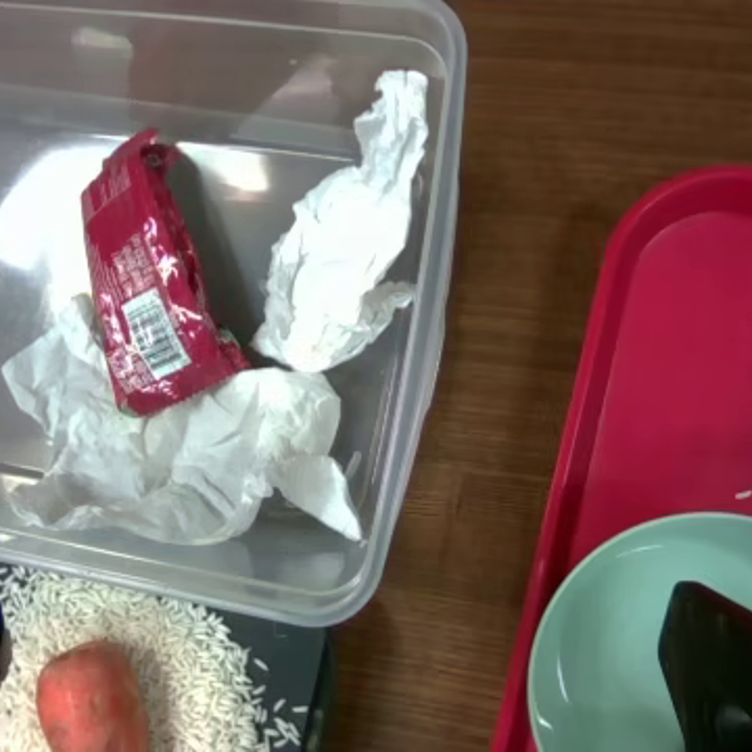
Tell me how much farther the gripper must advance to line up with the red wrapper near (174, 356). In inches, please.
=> approximately 6.7 in
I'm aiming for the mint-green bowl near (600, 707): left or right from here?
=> right
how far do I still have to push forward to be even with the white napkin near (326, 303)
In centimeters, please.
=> approximately 17.1 cm
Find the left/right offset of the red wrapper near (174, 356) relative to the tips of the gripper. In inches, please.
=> 2.5 in left
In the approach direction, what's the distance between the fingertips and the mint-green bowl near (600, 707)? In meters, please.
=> approximately 0.107 m
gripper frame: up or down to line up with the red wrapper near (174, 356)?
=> down
